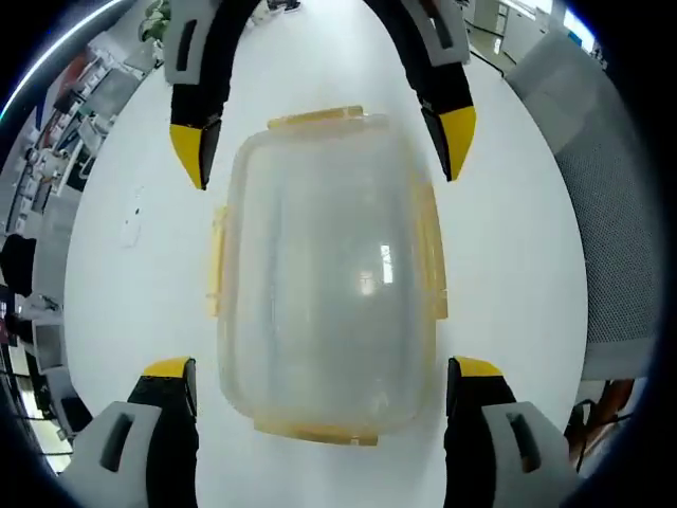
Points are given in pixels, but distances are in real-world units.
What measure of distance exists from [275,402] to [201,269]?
5.59 inches

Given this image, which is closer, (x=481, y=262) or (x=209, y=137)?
(x=209, y=137)

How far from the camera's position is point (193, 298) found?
0.190 metres

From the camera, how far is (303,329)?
16.4 cm

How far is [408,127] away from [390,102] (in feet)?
0.144

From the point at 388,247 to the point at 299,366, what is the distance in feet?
0.376

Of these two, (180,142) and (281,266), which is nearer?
(180,142)

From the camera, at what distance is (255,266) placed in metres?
0.183

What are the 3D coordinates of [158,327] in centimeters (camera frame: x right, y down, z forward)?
(-20.4, 8.3, 19.4)

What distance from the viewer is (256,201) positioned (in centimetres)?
19.6

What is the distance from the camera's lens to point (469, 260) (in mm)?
151

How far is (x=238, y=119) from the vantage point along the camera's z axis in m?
0.233

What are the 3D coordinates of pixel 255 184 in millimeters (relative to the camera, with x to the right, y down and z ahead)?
(-74, -69, 200)

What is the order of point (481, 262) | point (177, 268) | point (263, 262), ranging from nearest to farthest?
point (481, 262)
point (263, 262)
point (177, 268)

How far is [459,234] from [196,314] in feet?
0.811

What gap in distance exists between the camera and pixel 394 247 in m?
0.164

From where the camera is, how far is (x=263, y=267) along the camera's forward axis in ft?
0.594

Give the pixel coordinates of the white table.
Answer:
[116, 307]
